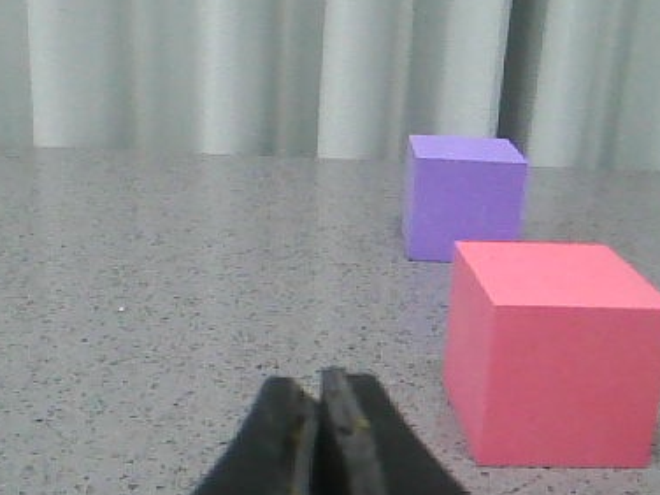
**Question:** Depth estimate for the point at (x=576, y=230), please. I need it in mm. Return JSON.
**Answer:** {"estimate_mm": 556}

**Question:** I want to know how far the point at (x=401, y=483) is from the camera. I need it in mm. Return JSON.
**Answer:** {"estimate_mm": 87}

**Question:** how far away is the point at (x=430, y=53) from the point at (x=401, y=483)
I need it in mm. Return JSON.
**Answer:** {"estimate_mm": 655}

